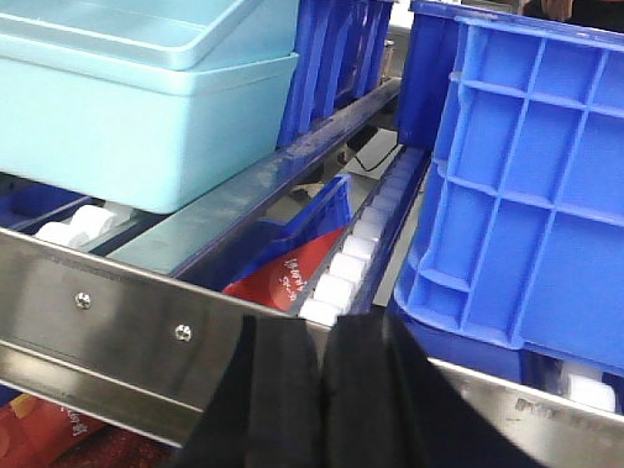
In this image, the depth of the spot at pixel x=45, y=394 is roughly 35.4 centimetres.
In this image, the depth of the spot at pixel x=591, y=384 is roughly 33.8 centimetres.
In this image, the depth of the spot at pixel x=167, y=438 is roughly 33.7 centimetres.
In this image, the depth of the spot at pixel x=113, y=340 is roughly 32.9 centimetres.
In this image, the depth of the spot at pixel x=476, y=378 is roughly 28.2 centimetres.
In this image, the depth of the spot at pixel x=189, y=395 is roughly 32.8 centimetres.
